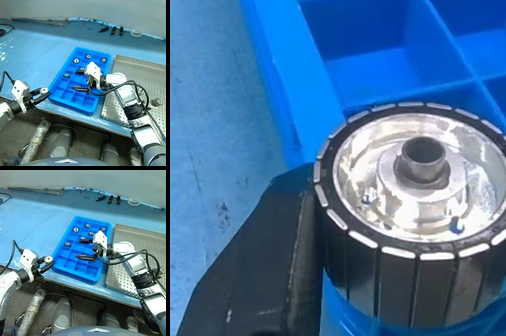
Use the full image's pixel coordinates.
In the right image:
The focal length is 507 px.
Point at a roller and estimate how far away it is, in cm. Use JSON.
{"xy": [420, 192], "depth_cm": 8.0}
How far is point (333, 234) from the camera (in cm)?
7.9
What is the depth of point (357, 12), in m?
0.207
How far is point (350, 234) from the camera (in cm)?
7.6
